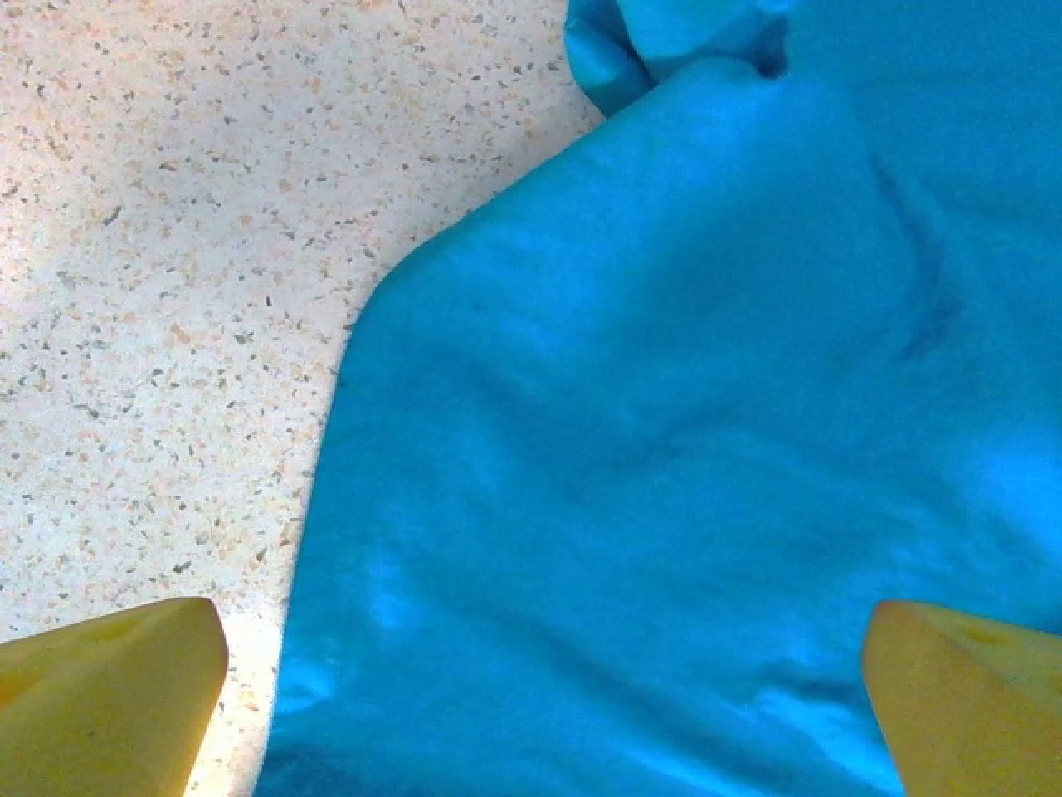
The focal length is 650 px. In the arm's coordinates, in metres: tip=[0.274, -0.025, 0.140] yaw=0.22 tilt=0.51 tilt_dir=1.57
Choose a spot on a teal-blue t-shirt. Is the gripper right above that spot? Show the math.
Teal-blue t-shirt: pixel (697, 465)
Where the gripper would land: (497, 507)
Gap right in the image ≈ 0.071 m
Gap up in the image ≈ 0.014 m
Image right, in the arm's axes = (cos(yaw), sin(yaw)) = (cos(0.22), sin(0.22)) = (0.976, 0.218)
Image up, in the arm's axes = (-sin(yaw), cos(yaw)) = (-0.218, 0.976)
Move = gap right × image right + gap up × image up = 0.071 × (0.976, 0.218) + 0.014 × (-0.218, 0.976) = (0.066, 0.029) m
New position = tip + move = (0.274, -0.025) + (0.066, 0.029) = (0.340, 0.004) m
Distance to move = √(0.066² + 0.029²) = 0.072 m
Lined up (within 0.02 m)? 0.072 ≥ 0.02, so no
